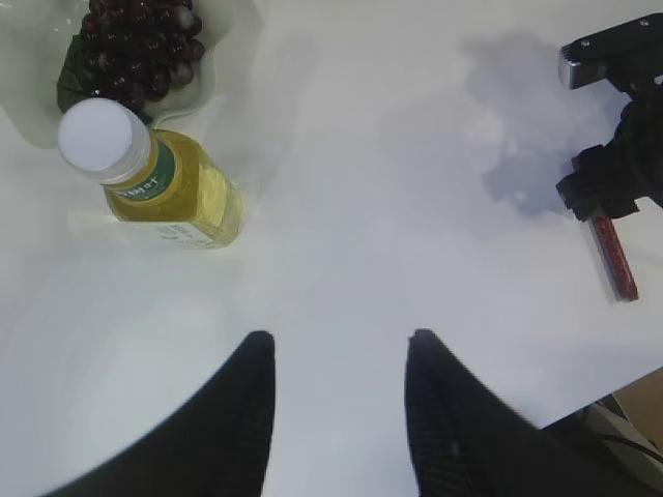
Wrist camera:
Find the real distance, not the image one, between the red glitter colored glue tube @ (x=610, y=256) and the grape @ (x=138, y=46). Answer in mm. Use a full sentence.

The red glitter colored glue tube @ (x=610, y=256) and the grape @ (x=138, y=46) sit about 423 mm from each other.

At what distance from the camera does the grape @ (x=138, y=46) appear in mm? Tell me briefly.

The camera is separated from the grape @ (x=138, y=46) by 406 mm.

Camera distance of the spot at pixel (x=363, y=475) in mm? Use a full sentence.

From where the picture was taken, the spot at pixel (x=363, y=475) is about 417 mm away.

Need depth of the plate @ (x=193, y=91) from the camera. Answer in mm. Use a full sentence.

The z-distance from the camera to the plate @ (x=193, y=91) is 447 mm.

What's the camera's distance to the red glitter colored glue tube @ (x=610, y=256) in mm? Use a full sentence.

In camera coordinates, the red glitter colored glue tube @ (x=610, y=256) has a depth of 433 mm.

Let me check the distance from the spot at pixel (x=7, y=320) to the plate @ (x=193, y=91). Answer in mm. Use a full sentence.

The distance of the spot at pixel (x=7, y=320) from the plate @ (x=193, y=91) is about 255 mm.

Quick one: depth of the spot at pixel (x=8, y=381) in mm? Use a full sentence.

The distance from the camera to the spot at pixel (x=8, y=381) is 437 mm.

